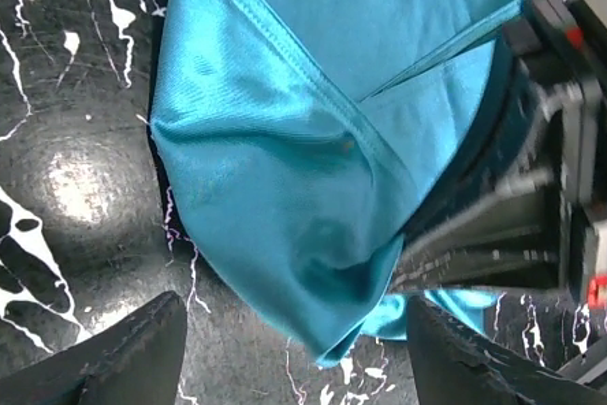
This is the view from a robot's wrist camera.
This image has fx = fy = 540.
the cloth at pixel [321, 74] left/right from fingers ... 0.8 centimeters right
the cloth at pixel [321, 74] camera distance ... 23.8 centimeters
